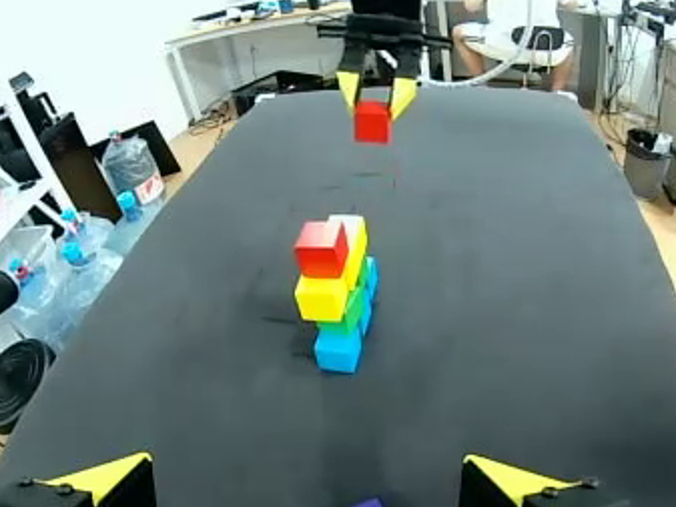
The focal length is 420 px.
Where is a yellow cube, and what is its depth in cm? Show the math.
Pixel: (321, 297)
Edge pixels: (295, 298), (345, 301)
Size in the image = √((345 - 295)² + (301 - 298)²) = 50 px
Physical size ≈ 3.6 cm
Depth = focal length · physical size / size in the image = 420 · 3.6 / 50 = 30.2 cm
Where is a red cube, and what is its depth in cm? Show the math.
Pixel: (321, 239)
Edge pixels: (321, 221), (321, 277)
Size in the image = 277 - 221 = 56 px
Physical size ≈ 4.2 cm
Depth = focal length · physical size / size in the image = 420 · 4.2 / 56 = 31.5 cm
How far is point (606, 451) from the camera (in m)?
0.25
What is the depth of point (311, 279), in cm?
30.9
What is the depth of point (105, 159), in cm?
194.2
